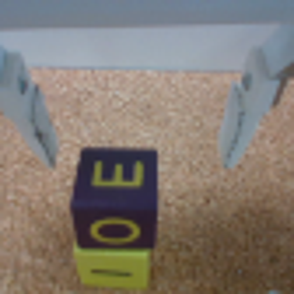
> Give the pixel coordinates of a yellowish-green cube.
(x=117, y=267)
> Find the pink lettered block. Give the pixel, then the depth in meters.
Not in view
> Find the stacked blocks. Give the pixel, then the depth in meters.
(x=117, y=218), 0.151m
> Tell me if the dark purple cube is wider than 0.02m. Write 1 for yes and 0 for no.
1
